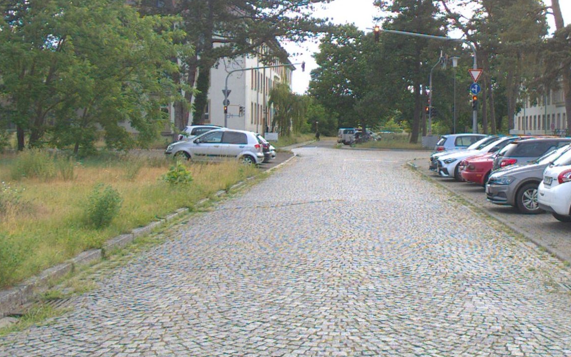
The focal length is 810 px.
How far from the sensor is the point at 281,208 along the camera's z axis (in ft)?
52.5

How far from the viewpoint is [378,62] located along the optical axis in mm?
74303

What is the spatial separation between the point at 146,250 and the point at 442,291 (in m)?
4.72

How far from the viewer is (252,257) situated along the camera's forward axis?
32.4 ft

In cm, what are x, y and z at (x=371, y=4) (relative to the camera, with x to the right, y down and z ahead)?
(779, -1511, 7293)

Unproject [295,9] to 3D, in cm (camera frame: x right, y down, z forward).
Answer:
(60, -1018, 5125)

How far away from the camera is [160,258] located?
1012 centimetres

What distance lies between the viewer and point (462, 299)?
7.67 m

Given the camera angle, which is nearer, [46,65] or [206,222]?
[206,222]

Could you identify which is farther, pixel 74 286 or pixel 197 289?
pixel 74 286

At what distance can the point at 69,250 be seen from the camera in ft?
32.8

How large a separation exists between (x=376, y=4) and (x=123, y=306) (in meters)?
67.1

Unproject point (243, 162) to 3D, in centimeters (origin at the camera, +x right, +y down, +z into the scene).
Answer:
(-145, -55, 2862)

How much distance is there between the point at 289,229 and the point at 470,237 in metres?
2.73

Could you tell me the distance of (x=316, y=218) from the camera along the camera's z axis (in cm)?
1404

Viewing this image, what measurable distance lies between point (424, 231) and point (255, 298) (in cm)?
554

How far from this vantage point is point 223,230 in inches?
504

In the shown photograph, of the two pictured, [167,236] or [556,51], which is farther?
[556,51]

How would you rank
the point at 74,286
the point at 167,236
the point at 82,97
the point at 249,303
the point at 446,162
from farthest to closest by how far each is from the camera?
1. the point at 82,97
2. the point at 446,162
3. the point at 167,236
4. the point at 74,286
5. the point at 249,303

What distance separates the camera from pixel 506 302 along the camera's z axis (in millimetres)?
7572

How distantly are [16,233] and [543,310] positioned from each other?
6248mm

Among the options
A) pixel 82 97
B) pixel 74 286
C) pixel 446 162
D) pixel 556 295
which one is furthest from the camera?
pixel 82 97

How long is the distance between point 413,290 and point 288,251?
2.52 metres
